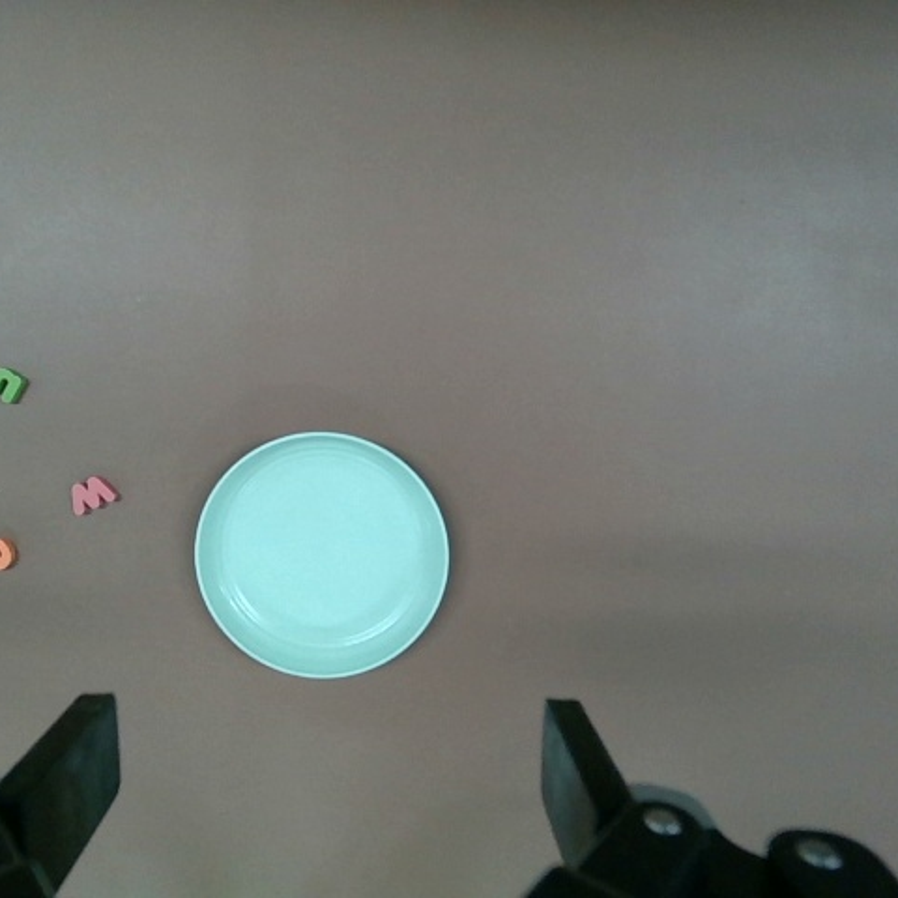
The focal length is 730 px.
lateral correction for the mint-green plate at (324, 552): left
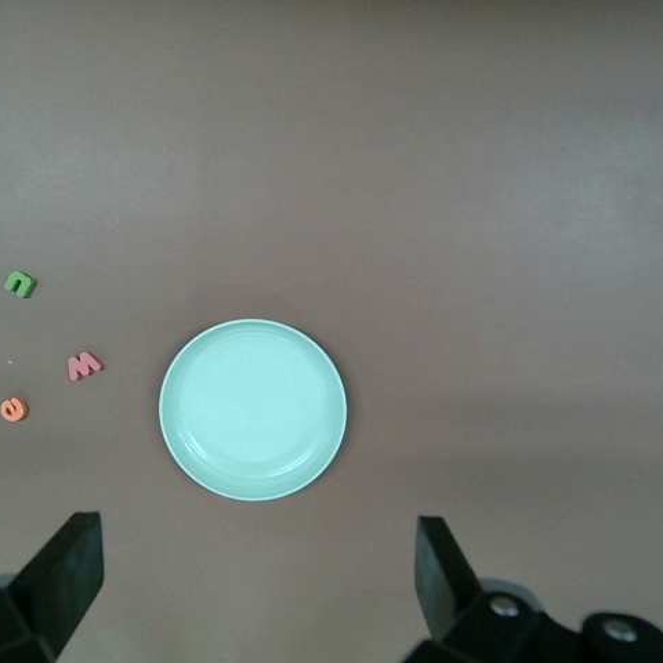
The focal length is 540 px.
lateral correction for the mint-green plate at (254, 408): left
